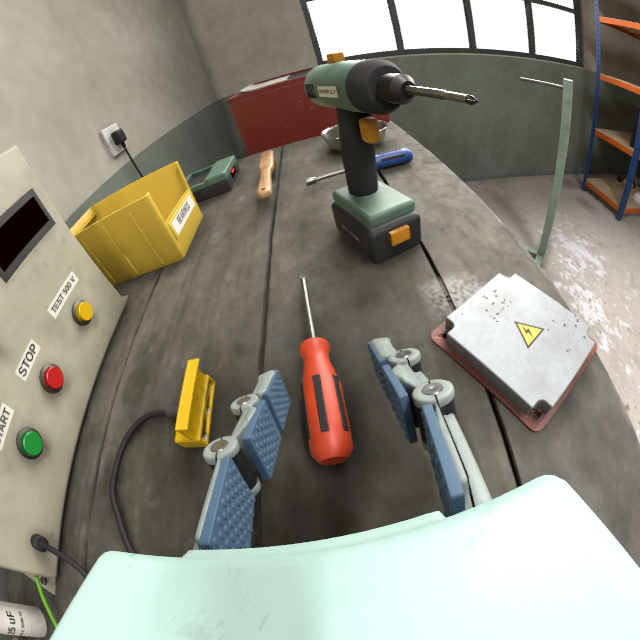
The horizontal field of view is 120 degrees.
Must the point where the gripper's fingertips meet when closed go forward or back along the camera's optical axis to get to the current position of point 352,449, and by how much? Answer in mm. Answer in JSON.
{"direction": "forward", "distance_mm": 32}

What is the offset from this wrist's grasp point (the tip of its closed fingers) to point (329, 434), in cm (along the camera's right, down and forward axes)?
(0.1, 3.8, 2.6)

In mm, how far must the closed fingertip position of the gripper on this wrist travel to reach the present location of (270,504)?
109

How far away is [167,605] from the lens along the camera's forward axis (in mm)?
29

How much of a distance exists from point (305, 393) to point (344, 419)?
3.6 centimetres

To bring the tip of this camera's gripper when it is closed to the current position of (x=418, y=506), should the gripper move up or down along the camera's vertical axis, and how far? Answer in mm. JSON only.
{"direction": "down", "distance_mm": 87}

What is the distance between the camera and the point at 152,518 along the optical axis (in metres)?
0.198

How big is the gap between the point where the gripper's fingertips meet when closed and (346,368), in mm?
92

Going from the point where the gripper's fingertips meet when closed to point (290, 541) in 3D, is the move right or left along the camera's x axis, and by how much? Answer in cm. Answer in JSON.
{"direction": "left", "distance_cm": 2.5}

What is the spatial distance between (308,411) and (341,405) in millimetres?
24

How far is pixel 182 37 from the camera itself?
3.161 feet

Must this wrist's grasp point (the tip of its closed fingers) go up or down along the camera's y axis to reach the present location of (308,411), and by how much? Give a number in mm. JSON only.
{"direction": "down", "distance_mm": 27}

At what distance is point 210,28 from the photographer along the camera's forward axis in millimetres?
1070

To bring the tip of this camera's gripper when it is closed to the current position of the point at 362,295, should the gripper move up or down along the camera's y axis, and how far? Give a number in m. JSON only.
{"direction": "up", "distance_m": 0.062}

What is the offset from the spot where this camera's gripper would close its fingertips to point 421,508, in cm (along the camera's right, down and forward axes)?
(6.3, 8.8, 0.4)

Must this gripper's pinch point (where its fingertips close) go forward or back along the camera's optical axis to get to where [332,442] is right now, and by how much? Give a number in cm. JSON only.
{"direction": "forward", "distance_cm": 2.3}

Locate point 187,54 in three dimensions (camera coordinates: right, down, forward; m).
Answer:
(-0.666, -1.334, 1.027)

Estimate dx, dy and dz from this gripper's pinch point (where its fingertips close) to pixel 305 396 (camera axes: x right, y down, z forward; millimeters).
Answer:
(-15, 19, 54)

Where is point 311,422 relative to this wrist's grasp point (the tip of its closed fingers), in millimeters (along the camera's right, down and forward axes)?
(-11, 33, 37)

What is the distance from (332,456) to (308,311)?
0.140m
